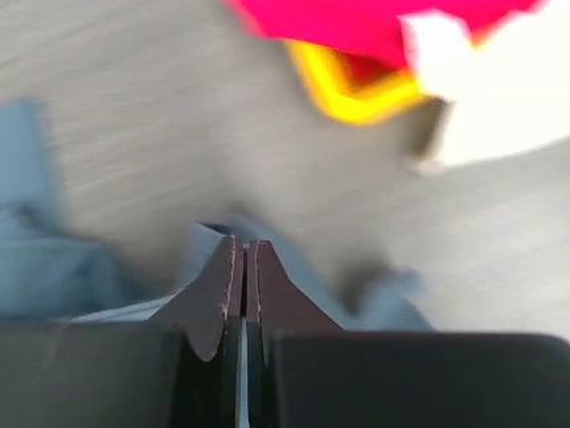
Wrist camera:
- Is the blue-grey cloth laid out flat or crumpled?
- The blue-grey cloth looks crumpled, with raised folds.
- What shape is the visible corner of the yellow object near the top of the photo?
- The visible corner of the yellow object is rounded.
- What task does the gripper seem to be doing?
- Handling a piece of cloth
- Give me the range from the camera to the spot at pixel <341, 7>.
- 24.8 cm
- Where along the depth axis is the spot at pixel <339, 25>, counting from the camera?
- 25.4 cm
